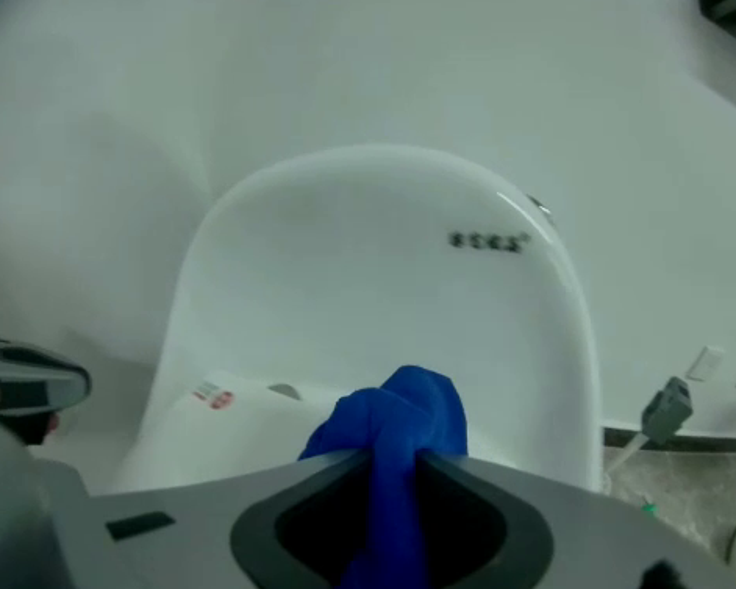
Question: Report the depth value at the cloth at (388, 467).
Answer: approximately 85mm

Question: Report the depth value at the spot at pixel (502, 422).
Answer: approximately 135mm

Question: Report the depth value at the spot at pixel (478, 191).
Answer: approximately 133mm

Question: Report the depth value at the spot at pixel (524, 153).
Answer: approximately 268mm

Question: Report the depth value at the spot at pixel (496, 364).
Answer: approximately 139mm

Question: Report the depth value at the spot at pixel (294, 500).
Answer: approximately 50mm

